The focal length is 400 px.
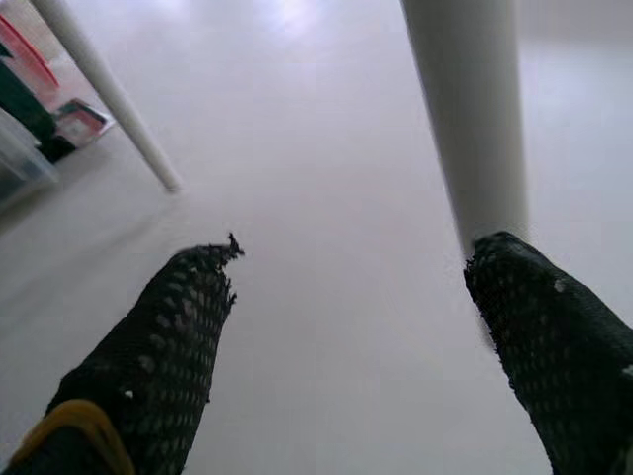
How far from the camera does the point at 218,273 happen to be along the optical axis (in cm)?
9.0

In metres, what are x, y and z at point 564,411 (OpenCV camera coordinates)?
(0.041, 0.029, 0.065)

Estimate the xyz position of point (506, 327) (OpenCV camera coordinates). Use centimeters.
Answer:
(4.0, 2.0, 8.2)

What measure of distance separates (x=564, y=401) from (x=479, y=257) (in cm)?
3.5

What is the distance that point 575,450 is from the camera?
0.063 meters

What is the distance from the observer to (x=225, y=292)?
0.094 metres

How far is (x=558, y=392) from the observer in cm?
6.7

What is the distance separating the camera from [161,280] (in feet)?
0.253

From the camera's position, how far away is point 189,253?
0.289 ft

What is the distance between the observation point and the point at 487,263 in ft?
0.290

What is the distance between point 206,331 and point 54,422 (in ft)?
0.091

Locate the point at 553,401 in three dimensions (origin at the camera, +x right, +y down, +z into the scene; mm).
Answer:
(41, 29, 68)

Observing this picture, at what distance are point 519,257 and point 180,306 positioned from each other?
6.8cm

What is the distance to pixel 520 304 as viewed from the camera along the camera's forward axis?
78 millimetres

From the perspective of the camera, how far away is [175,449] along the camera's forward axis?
0.216 ft

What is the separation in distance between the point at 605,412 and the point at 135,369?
0.070 m

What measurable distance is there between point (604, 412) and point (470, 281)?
0.130ft
